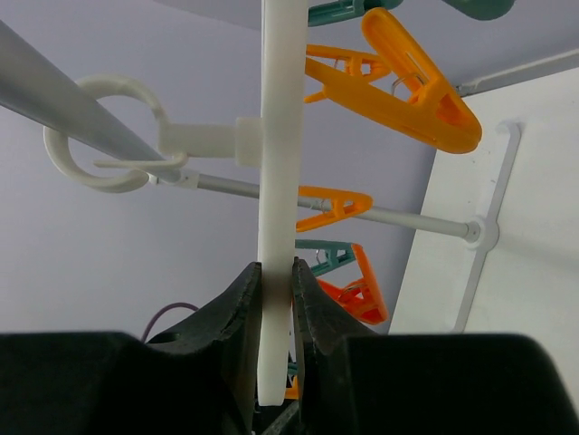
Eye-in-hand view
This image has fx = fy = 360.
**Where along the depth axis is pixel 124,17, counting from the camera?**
That's 64.2 centimetres.

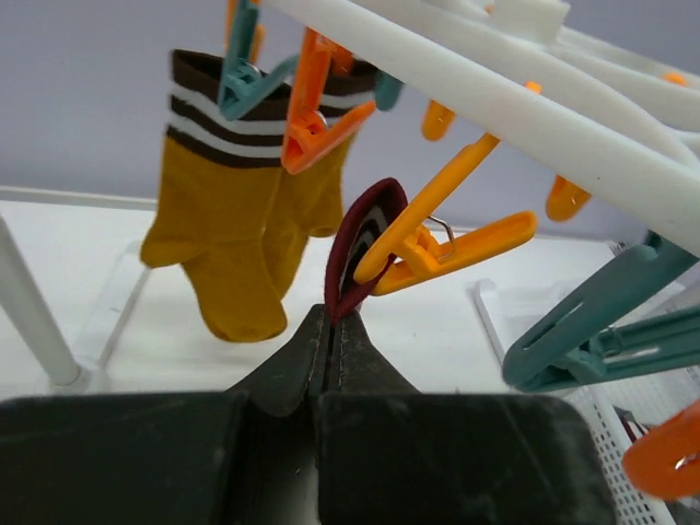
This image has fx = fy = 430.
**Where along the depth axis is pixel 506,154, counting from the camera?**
That's 62.3 centimetres.

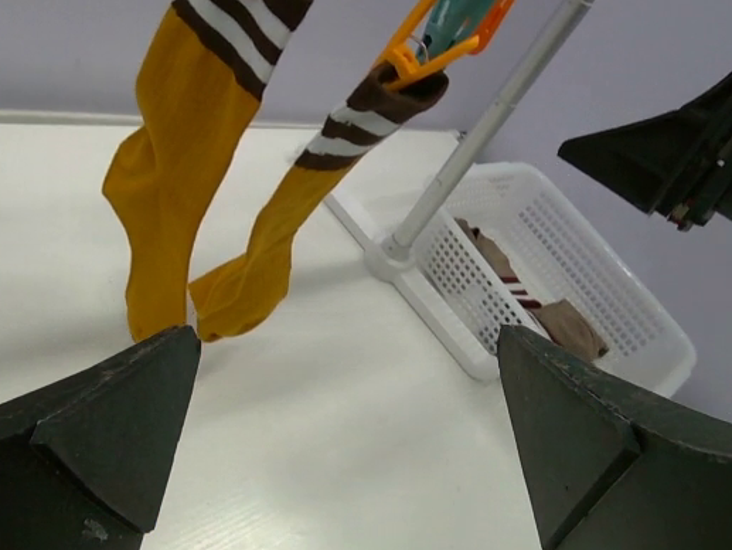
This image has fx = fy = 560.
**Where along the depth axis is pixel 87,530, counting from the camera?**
That's 9.4 centimetres.

